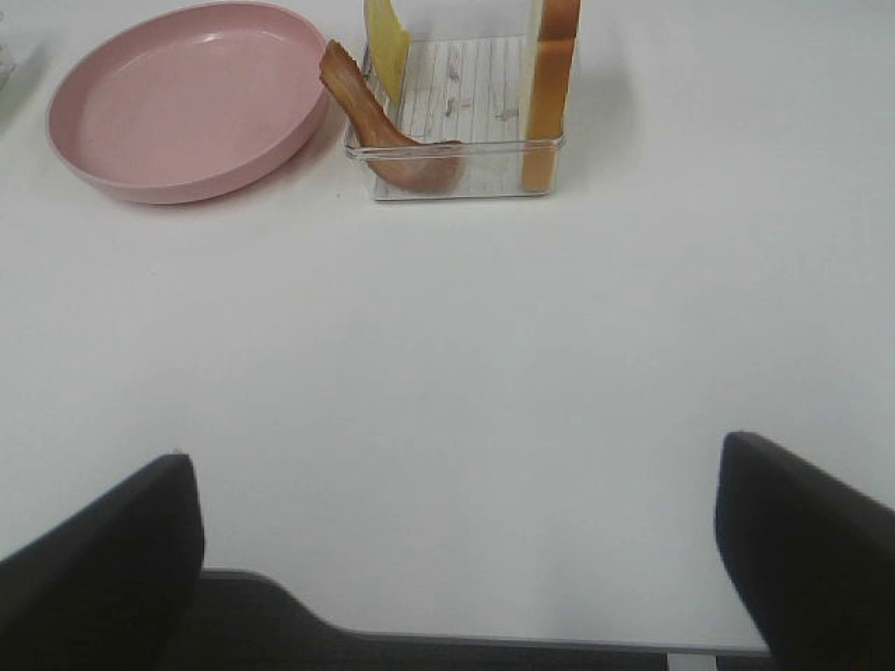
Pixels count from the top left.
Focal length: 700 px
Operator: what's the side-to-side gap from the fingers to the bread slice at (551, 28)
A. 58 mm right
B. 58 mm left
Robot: A
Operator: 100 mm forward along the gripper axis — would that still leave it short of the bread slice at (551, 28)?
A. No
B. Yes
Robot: B
